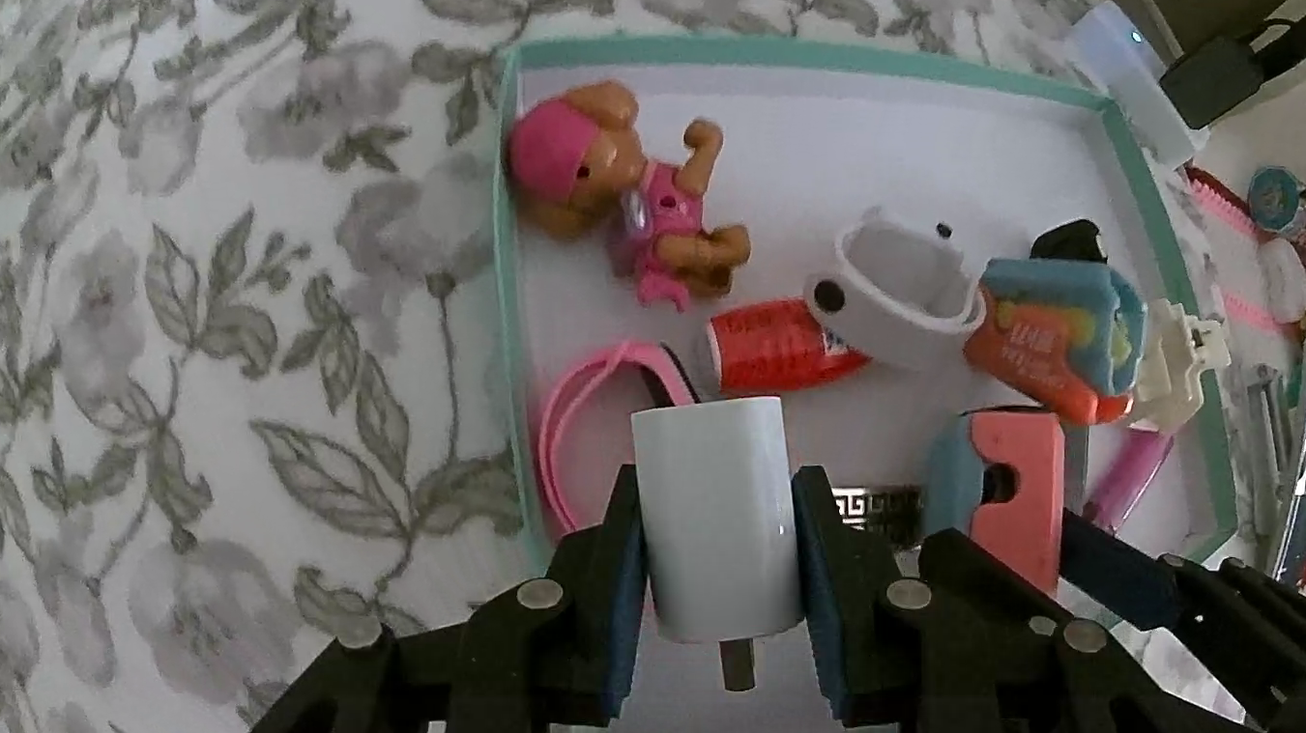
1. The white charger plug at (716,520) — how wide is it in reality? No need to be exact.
Roughly 3 centimetres.
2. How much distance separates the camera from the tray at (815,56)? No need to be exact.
Roughly 20 centimetres.
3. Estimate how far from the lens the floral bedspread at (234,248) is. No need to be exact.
Roughly 16 centimetres.
